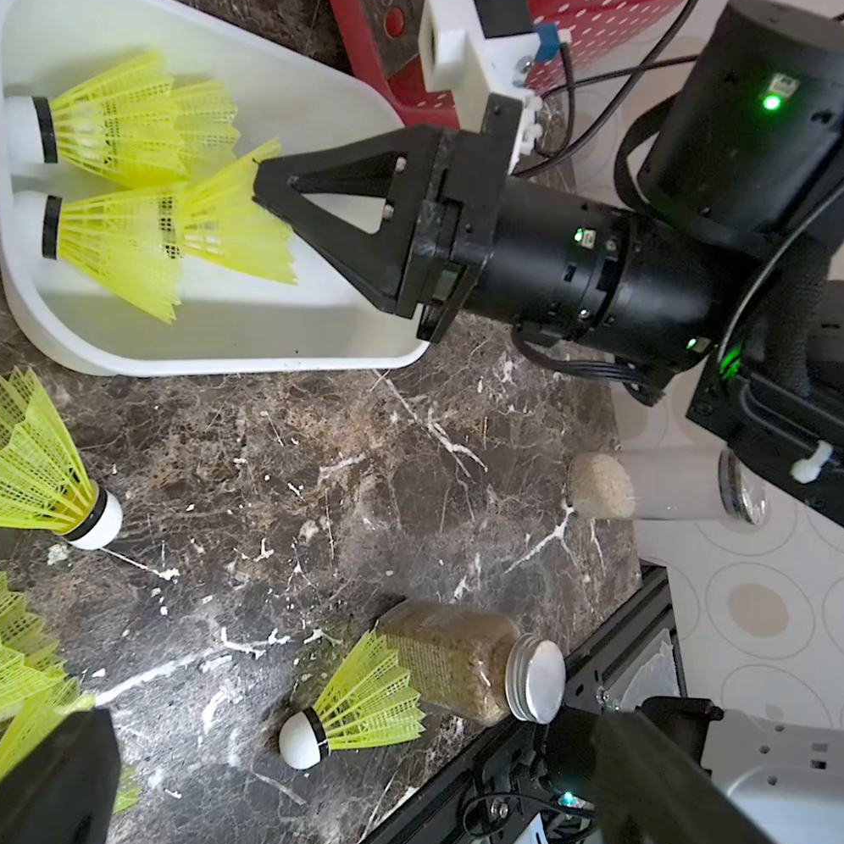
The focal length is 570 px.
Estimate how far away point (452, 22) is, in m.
0.255
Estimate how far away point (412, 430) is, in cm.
43.7
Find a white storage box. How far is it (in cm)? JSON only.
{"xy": [69, 21], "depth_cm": 23.7}
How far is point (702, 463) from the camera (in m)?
0.502
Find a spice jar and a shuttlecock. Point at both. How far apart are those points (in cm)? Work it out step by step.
Spice jar: at (487, 671), depth ≈ 32.4 cm
Shuttlecock: at (369, 713), depth ≈ 32.7 cm
Offset across the image ≈ 7.2 cm
Depth offset = 32.7 - 32.4 = 0.3 cm
Total distance = sqrt(offset across the image^2 + depth offset^2) = sqrt(7.2^2 + 0.3^2) = 7.2 cm
